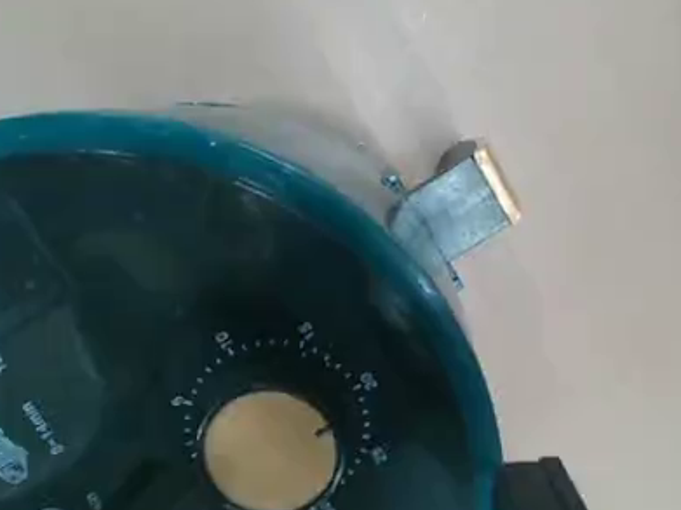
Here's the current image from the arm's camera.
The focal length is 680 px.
Q: Find the distance between the knob at (267, 453) and the camera.
A: 15.5 centimetres B: 31.5 centimetres C: 22.1 centimetres
A: A: 15.5 centimetres
Q: How long would a straight line from the green air fryer at (168, 395) to the knob at (267, 453) be?
A: 5.5 centimetres B: 3.4 centimetres
A: B: 3.4 centimetres
Q: Find the real distance, not the image one, between the spot at (626, 336) and the spot at (26, 456).
A: 25.2 centimetres B: 37.7 centimetres
A: B: 37.7 centimetres
Q: The green air fryer at (168, 395) and the spot at (626, 336): which is further from the camera?
A: the green air fryer at (168, 395) B: the spot at (626, 336)
A: B: the spot at (626, 336)
Q: Quick check: how far is the spot at (173, 18) from the spot at (352, 427)?
A: 64.9 centimetres B: 130.6 centimetres C: 32.2 centimetres D: 263.0 centimetres
A: C: 32.2 centimetres
Q: Report the point-to-point distance between the spot at (521, 105) and the spot at (300, 460).
A: 32.0 centimetres B: 15.3 centimetres
A: A: 32.0 centimetres
Q: camera distance: the spot at (521, 105) less than the spot at (300, 460)?
A: Yes B: No
A: B: No
Q: From the camera, how far is the spot at (26, 456)?
A: 34.3 centimetres B: 17.9 centimetres
A: B: 17.9 centimetres
